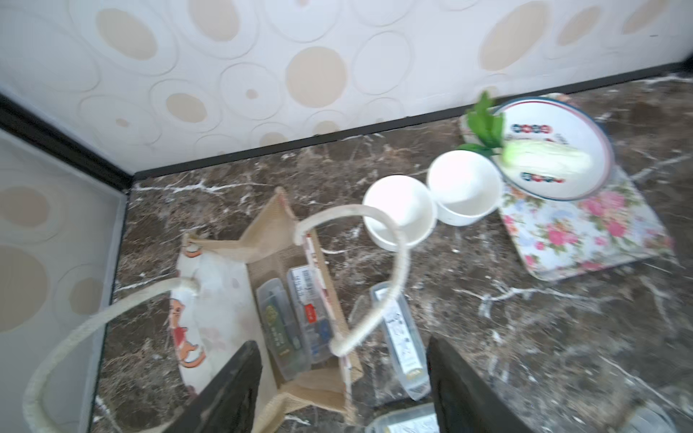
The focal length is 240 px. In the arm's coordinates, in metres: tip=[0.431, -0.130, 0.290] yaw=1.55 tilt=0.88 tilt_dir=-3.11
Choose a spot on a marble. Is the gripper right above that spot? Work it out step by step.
Marble: pixel (581, 346)
Spot straight below the gripper: (352, 341)
Gap right in the picture ≈ 0.303 m
Gap up in the picture ≈ -0.012 m
Picture right, in the arm's axes = (cos(yaw), sin(yaw)) = (cos(1.55), sin(1.55)) = (0.021, 1.000)
Picture up, in the arm's axes = (-sin(yaw), cos(yaw)) = (-1.000, 0.021)
Move = gap right × picture right + gap up × picture up = 0.303 × (0.021, 1.000) + (-0.012) × (-1.000, 0.021) = (0.018, 0.303) m
New position = tip + move = (0.431, -0.130) + (0.018, 0.303) = (0.449, 0.173) m
Distance to move = √(0.018² + 0.303²) = 0.304 m
Lined up (within 0.02 m)? 0.304 ≥ 0.02, so no
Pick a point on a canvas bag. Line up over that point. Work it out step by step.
Canvas bag: pixel (222, 268)
Spot straight below the gripper: (352, 341)
Gap right in the picture ≈ -0.173 m
Gap up in the picture ≈ 0.078 m
Picture right, in the arm's axes = (cos(yaw), sin(yaw)) = (cos(1.55), sin(1.55)) = (0.021, 1.000)
Picture up, in the arm's axes = (-sin(yaw), cos(yaw)) = (-1.000, 0.021)
Move = gap right × picture right + gap up × picture up = -0.173 × (0.021, 1.000) + 0.078 × (-1.000, 0.021) = (-0.082, -0.171) m
New position = tip + move = (0.431, -0.130) + (-0.082, -0.171) = (0.349, -0.301) m
Distance to move = √((-0.082)² + (-0.171)²) = 0.190 m
Already lined up (within 0.02 m)? 0.190 ≥ 0.02, so no
